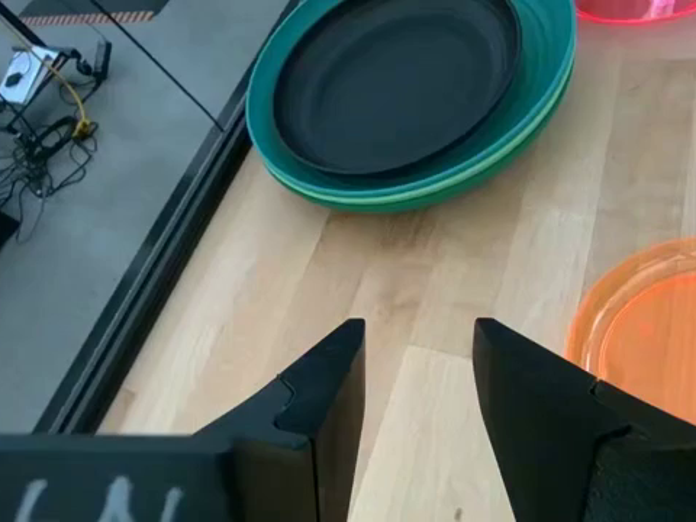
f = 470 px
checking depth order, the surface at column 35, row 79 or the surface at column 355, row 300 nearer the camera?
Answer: surface at column 355, row 300
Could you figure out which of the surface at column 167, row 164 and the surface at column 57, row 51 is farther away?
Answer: surface at column 57, row 51
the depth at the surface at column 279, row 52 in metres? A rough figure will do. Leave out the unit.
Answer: 0.4
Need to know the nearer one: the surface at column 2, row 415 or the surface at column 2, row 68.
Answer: surface at column 2, row 415
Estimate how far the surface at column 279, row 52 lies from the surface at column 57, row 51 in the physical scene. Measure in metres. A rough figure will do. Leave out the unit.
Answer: 2.8
